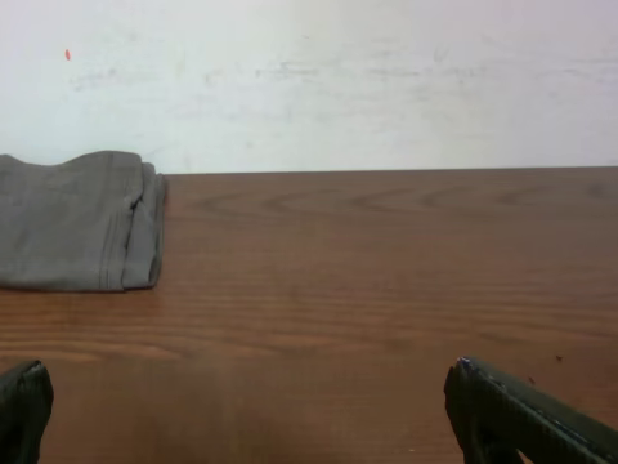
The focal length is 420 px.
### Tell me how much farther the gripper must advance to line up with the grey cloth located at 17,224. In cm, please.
About 31.0 centimeters, forward only.

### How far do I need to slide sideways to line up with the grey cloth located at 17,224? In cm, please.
Roughly 23.6 centimeters to the left.

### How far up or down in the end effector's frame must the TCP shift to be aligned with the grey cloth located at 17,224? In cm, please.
The gripper should go 10.6 centimeters down.

